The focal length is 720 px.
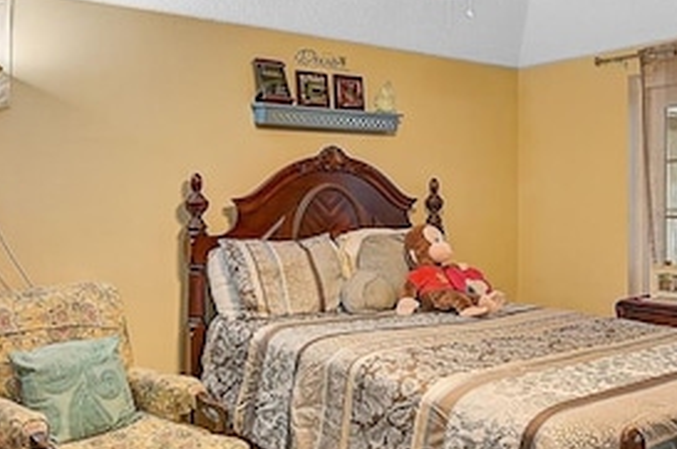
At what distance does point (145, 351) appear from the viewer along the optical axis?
369 cm

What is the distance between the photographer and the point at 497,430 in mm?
2104

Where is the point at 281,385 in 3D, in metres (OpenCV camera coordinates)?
(-0.23, 0.65, 2.99)

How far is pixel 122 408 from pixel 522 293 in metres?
3.22

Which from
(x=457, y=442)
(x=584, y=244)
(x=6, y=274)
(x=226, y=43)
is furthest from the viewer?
(x=584, y=244)

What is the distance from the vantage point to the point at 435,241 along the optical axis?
3893mm

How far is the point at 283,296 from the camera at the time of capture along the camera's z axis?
354cm

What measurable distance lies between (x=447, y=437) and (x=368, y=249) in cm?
170

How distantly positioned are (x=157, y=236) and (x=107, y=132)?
58 cm

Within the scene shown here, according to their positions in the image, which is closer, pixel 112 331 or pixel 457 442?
pixel 457 442

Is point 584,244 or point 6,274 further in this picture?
point 584,244

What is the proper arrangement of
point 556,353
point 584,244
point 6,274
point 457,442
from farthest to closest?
1. point 584,244
2. point 6,274
3. point 556,353
4. point 457,442

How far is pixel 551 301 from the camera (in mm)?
5013

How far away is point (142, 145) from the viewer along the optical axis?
3643mm

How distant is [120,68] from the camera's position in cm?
355

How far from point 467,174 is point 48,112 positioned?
2.74 metres

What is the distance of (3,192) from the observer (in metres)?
3.25

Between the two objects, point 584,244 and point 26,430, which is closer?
point 26,430

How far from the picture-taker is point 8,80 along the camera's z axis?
3.22 metres

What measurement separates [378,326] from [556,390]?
3.62 feet

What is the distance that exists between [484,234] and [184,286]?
2231mm

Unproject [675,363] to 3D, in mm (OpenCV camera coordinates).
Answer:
(1209, 492, 2609)

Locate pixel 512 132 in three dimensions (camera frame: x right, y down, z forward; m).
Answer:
(1.25, -0.67, 5.15)
